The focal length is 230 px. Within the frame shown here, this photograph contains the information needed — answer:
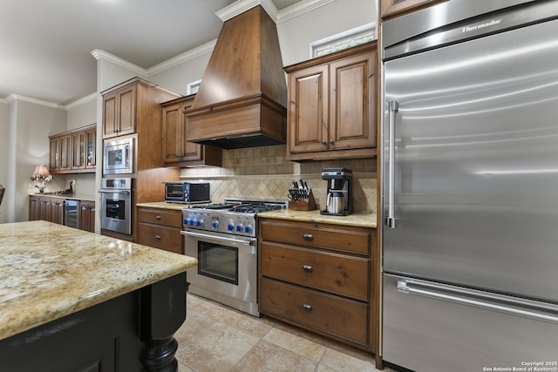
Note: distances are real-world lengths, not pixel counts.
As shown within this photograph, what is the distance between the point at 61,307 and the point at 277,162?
2.40m

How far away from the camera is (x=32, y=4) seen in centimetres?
261

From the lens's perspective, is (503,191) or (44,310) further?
(503,191)

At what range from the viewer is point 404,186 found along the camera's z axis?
141 cm

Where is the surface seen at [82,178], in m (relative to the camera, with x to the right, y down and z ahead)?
(-4.49, -0.18, 5.36)

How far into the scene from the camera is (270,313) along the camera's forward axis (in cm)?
199

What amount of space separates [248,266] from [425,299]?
1.35 metres

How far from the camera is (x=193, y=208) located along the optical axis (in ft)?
8.10

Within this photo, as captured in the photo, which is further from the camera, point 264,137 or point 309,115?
point 264,137

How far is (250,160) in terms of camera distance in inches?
116

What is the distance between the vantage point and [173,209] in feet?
8.66

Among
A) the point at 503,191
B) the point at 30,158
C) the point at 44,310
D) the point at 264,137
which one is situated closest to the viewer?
the point at 44,310

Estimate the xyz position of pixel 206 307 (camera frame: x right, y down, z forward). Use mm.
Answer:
(-707, 1177, 2275)

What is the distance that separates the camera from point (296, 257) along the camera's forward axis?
6.14 feet

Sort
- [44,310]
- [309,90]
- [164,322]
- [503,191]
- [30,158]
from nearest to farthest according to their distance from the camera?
[44,310], [164,322], [503,191], [309,90], [30,158]

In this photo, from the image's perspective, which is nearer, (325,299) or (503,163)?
(503,163)

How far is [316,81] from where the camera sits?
213 cm

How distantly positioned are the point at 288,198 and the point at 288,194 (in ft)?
0.13

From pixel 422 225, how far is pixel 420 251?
0.15 meters

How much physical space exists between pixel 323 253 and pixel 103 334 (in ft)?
4.63

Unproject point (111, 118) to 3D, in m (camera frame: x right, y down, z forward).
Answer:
(-2.39, -0.97, 3.33)

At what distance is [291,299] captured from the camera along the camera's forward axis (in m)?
1.89

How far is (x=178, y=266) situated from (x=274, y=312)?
5.11 feet
